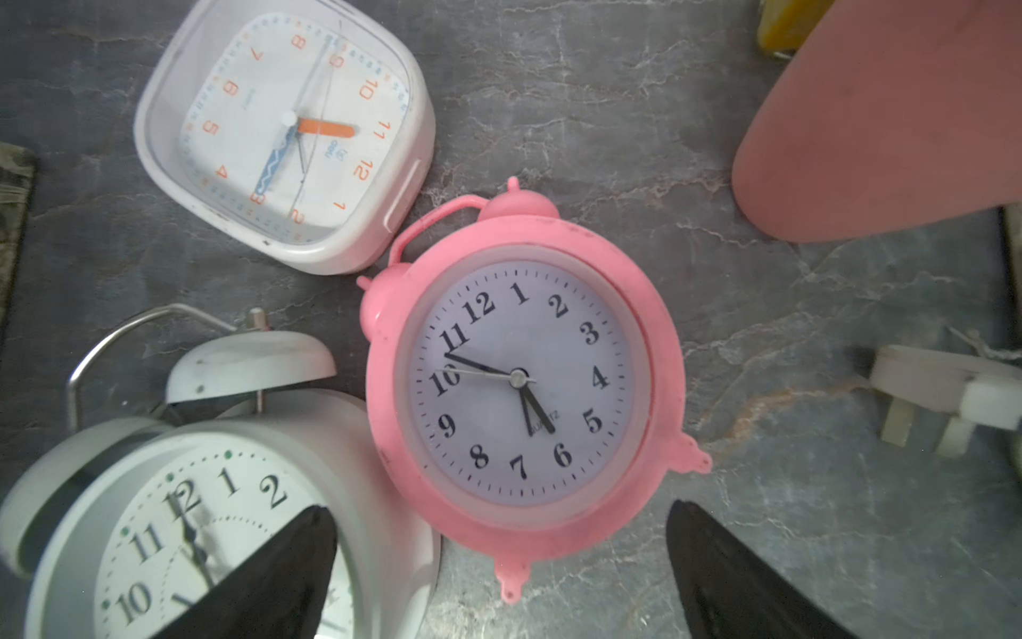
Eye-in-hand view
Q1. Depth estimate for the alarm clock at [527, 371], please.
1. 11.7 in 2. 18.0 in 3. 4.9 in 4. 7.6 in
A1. 3. 4.9 in

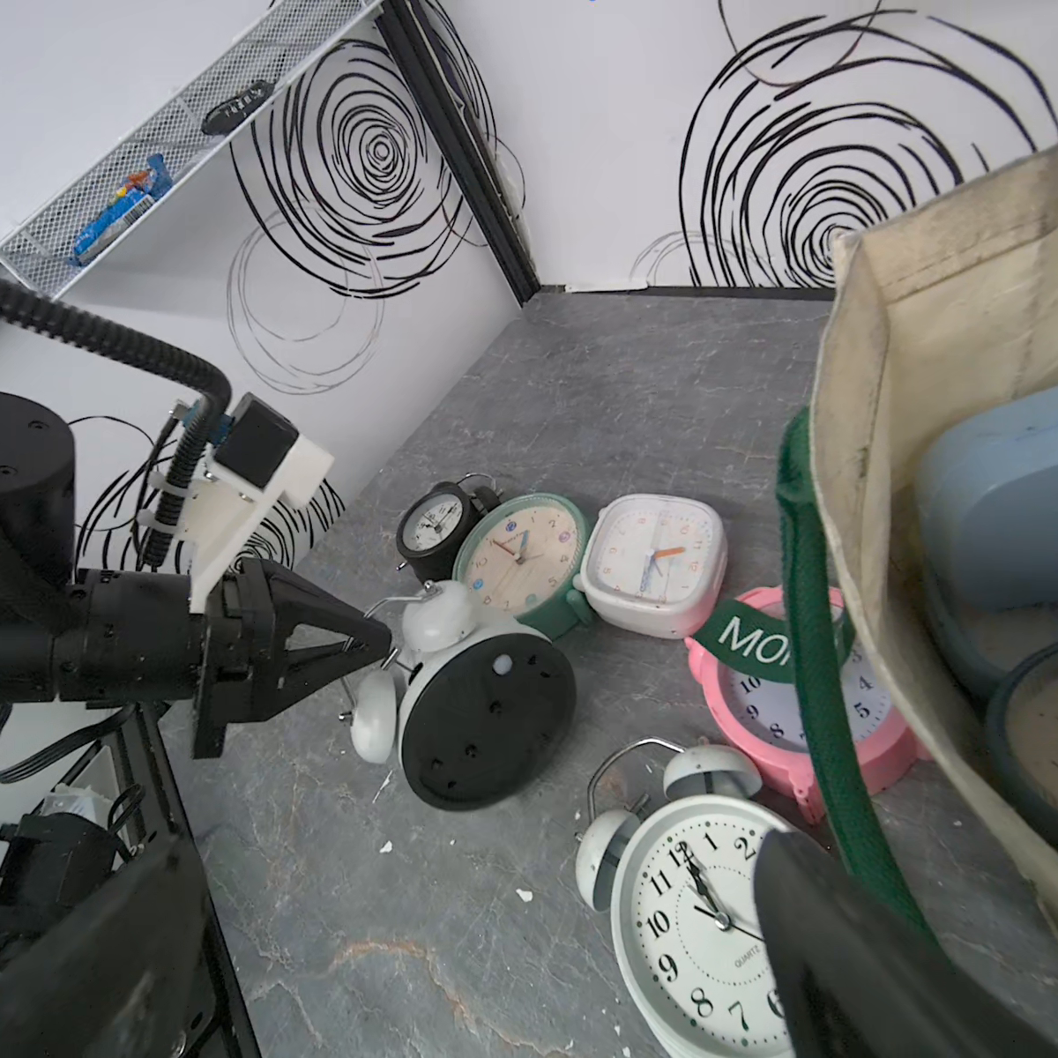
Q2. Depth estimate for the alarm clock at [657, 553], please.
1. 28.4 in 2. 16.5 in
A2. 2. 16.5 in

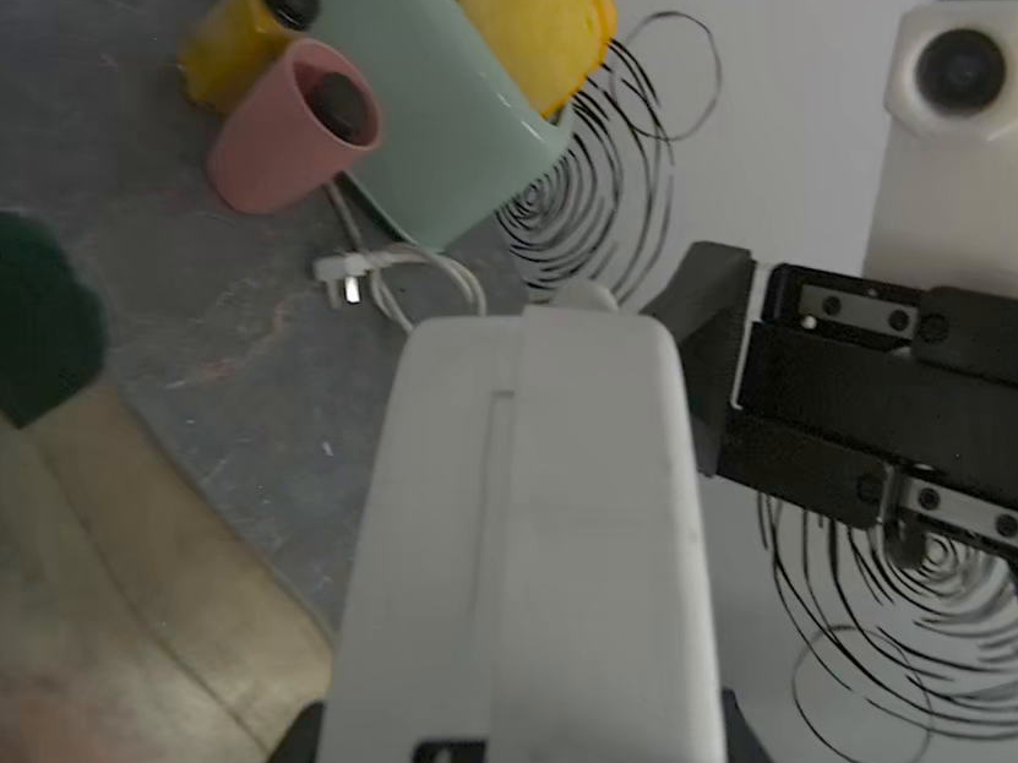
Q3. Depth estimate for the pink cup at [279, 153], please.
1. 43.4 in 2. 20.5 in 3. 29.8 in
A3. 2. 20.5 in

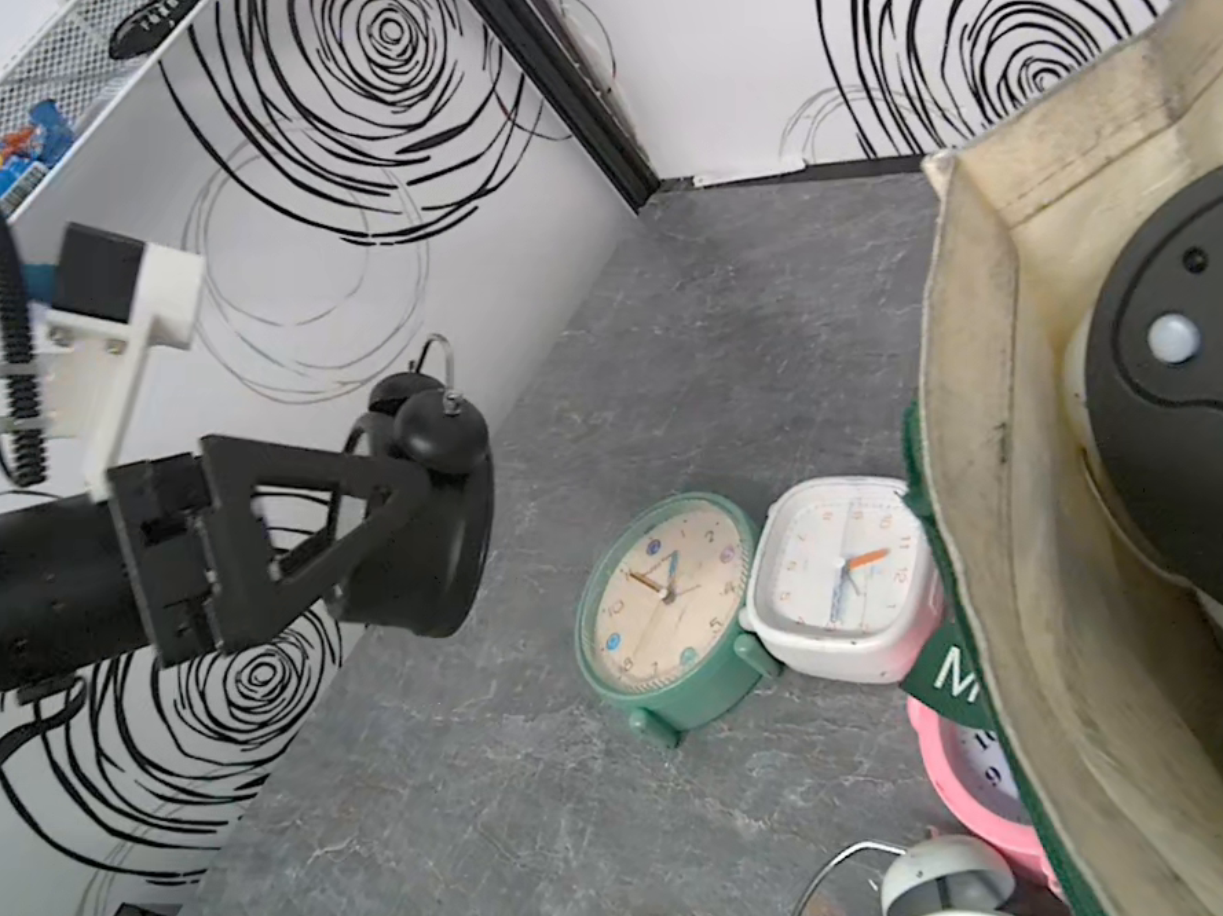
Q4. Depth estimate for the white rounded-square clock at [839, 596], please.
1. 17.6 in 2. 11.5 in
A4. 1. 17.6 in

